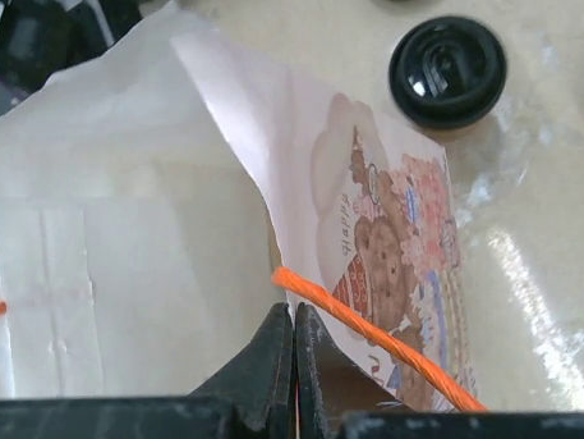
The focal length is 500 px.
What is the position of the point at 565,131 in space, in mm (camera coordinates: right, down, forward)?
(242, -78, 444)

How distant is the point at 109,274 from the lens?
0.759ft

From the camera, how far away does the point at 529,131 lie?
453 millimetres

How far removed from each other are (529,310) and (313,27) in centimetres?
35.0

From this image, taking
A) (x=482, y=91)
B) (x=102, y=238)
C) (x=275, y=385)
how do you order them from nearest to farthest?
(x=275, y=385)
(x=102, y=238)
(x=482, y=91)

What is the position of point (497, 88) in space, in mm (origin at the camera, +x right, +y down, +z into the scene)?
(153, -97, 377)

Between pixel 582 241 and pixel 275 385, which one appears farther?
pixel 582 241

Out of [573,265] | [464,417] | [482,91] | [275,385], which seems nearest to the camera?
[464,417]

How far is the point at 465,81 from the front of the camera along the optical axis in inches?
14.89

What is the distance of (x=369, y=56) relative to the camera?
511 mm

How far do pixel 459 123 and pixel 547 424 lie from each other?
0.376m

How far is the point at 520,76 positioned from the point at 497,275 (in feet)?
0.603

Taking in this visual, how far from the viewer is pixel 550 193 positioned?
440 millimetres

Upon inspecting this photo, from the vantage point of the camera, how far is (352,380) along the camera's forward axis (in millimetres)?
86

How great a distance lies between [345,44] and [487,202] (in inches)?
8.42

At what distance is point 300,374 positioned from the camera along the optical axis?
92 millimetres

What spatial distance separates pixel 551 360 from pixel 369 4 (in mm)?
380

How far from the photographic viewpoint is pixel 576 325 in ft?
1.370

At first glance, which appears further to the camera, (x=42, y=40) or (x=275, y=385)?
(x=42, y=40)

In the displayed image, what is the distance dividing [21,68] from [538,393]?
0.547 m

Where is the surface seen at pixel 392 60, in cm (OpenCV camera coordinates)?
(7.9, -12.4, 40.0)

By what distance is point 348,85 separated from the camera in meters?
0.514

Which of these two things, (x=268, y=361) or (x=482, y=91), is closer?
(x=268, y=361)
